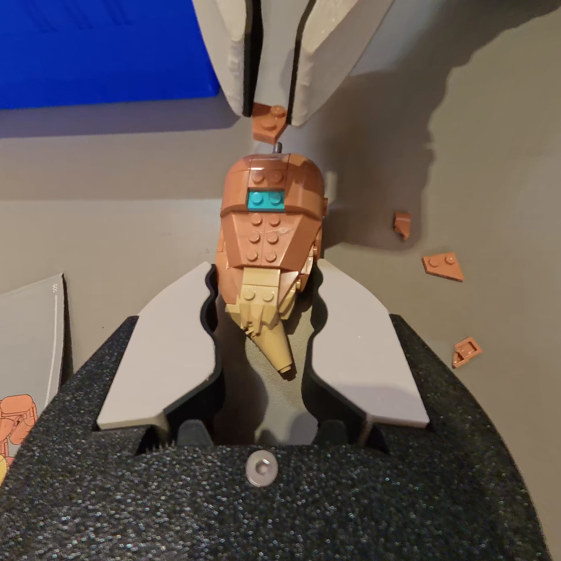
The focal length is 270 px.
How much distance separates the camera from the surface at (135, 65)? Seen from the camera, the surface at (135, 65) lies at a depth of 6.8 in.
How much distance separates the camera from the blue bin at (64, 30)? Seen from the camera, the blue bin at (64, 30) lies at a depth of 6.0 in.
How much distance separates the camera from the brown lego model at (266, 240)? Seen from the camera, the brown lego model at (266, 240) lies at a depth of 4.6 in.
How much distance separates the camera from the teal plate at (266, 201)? Seen from the camera, the teal plate at (266, 201) lies at a depth of 4.7 in.
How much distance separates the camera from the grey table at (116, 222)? Seen from the camera, the grey table at (116, 222) lies at a depth of 6.8 in.
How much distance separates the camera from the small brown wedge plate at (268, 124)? Seen from the camera, the small brown wedge plate at (268, 124) lies at a depth of 3.5 in.
